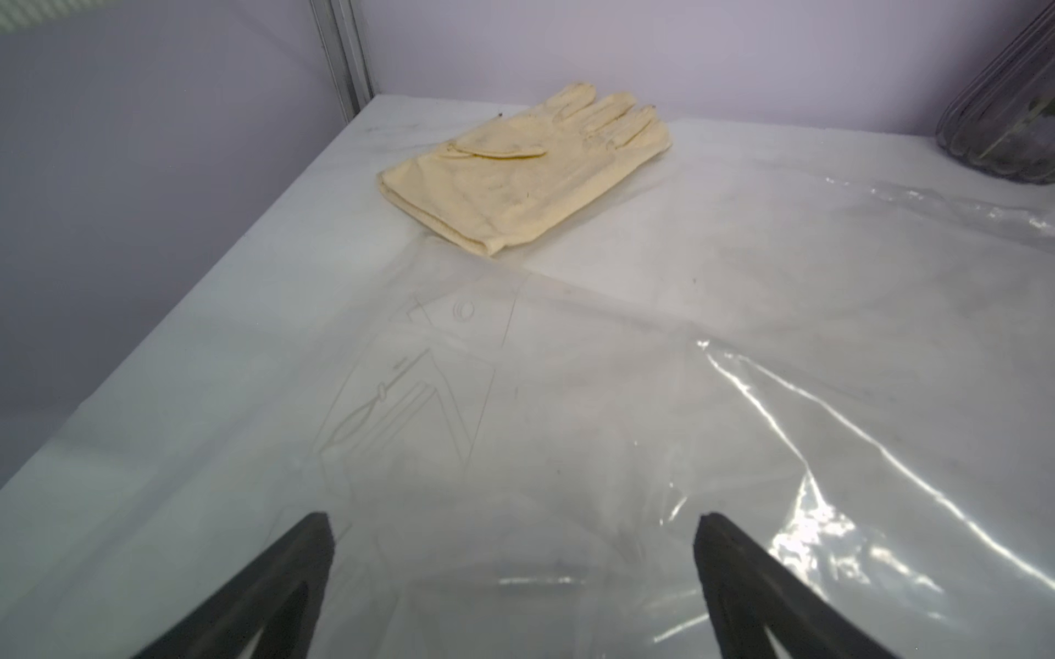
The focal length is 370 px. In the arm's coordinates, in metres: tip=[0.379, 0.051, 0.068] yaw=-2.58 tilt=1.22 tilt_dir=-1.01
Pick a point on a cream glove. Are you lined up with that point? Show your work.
Cream glove: pixel (507, 179)
Where the gripper would land, going straight down: (523, 575)
Gap right in the picture ≈ -0.012 m
Gap up in the picture ≈ 0.238 m
Picture right, in the arm's axes = (cos(yaw), sin(yaw)) = (cos(-2.58), sin(-2.58)) = (-0.846, -0.533)
Picture up, in the arm's axes = (-sin(yaw), cos(yaw)) = (0.533, -0.846)
Move = gap right × picture right + gap up × picture up = -0.012 × (-0.846, -0.533) + 0.238 × (0.533, -0.846) = (0.137, -0.195) m
New position = tip + move = (0.379, 0.051) + (0.137, -0.195) = (0.516, -0.144) m
Distance to move = √(0.137² + (-0.195)²) = 0.238 m
Lined up (within 0.02 m)? 0.238 ≥ 0.02, so no
